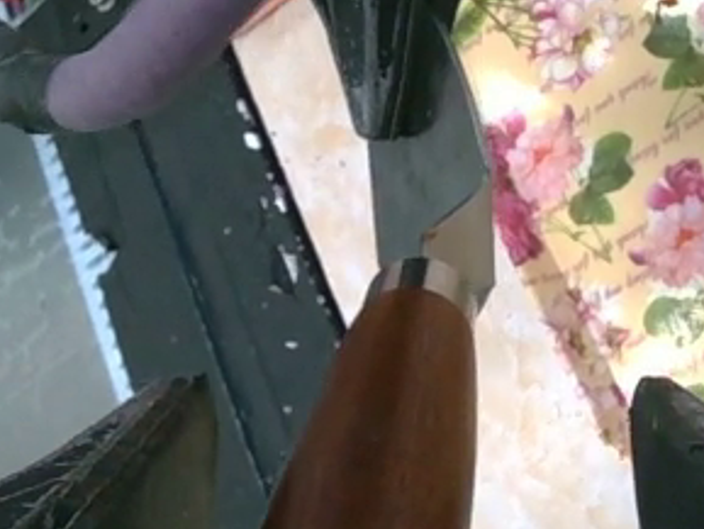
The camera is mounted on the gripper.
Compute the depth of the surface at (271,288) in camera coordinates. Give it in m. 0.475 m
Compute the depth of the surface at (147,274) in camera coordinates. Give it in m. 0.515 m
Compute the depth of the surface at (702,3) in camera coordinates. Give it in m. 0.365 m
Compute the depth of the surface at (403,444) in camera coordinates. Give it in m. 0.132 m
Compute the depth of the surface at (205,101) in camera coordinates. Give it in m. 0.506 m
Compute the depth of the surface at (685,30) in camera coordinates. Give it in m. 0.368 m
